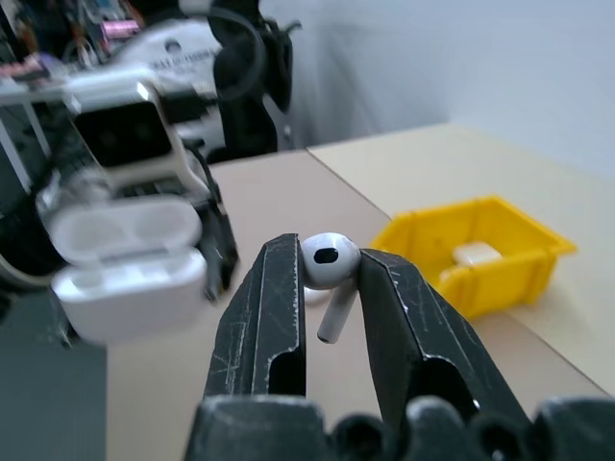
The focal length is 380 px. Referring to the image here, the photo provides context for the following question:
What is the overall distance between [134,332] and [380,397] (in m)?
0.097

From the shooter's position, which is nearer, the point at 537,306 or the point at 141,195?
the point at 141,195

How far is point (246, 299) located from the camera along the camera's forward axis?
0.069 m

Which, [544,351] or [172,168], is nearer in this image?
[172,168]

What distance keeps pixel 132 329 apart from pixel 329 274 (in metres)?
0.082

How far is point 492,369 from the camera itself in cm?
5.9

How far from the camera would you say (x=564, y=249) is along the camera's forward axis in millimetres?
348

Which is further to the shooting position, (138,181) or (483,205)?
(483,205)

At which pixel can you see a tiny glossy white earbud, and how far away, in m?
(330,260), 0.095 m

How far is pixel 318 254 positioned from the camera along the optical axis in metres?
0.097

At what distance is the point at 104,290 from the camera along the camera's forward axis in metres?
0.124

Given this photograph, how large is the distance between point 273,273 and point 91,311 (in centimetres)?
8.3

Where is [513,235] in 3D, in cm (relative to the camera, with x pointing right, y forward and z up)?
(22.1, 39.6, -0.6)

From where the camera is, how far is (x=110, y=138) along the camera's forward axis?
18.0cm

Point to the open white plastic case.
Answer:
(131, 264)

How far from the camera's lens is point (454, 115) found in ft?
2.743

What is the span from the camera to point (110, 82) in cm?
17.1

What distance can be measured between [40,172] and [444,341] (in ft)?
0.833

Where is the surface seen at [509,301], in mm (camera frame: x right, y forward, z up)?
(201, 366, -69)
